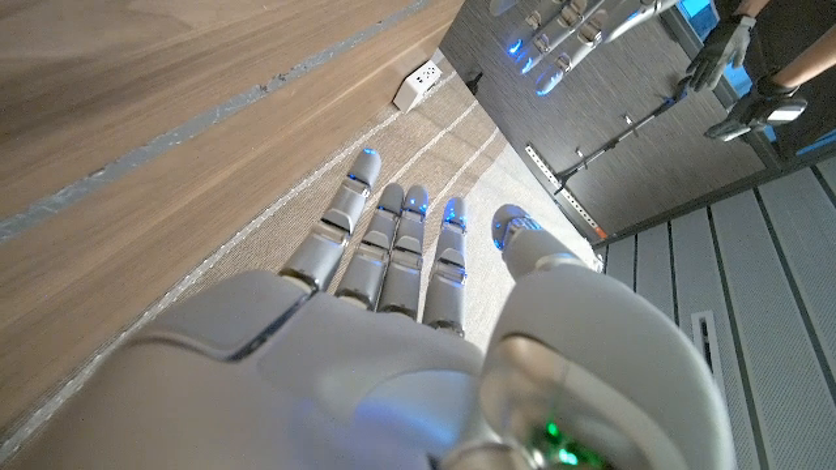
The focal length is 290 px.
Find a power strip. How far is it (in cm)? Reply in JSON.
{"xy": [421, 82], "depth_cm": 73.2}
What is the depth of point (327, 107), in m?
0.440
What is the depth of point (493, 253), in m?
0.791
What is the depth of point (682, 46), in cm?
142.5
